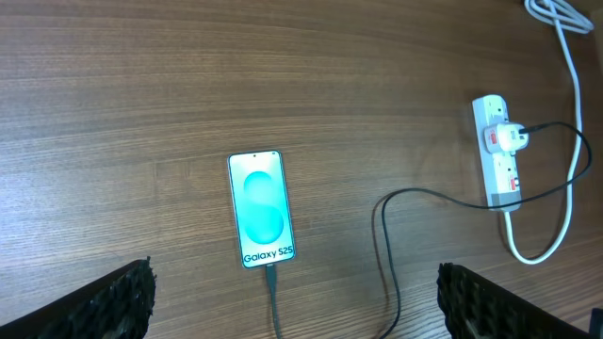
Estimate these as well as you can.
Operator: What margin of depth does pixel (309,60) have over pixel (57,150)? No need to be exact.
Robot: 12 centimeters
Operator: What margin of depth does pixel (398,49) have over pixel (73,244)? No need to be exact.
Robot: 18 centimeters
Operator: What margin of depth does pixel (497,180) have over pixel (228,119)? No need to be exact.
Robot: 12 centimeters
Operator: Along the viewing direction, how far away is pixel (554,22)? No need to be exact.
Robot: 66 centimeters
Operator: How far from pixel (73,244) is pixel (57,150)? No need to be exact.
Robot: 11 centimeters
